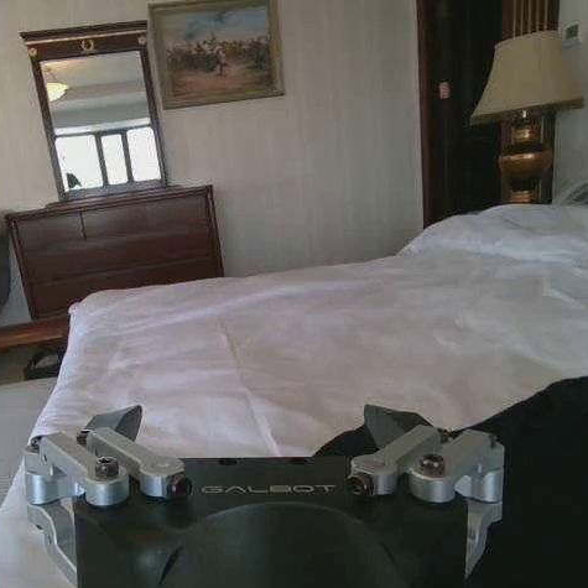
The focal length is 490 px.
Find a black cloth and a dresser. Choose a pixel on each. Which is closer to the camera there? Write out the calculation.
Black cloth: pixel (556, 539), depth ≈ 36.0 cm
Dresser: pixel (81, 248), depth ≈ 276.4 cm
Depths: 36.0 < 276.4
Answer: black cloth
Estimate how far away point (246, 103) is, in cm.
317.7
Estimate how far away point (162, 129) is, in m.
3.133
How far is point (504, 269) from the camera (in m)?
1.107
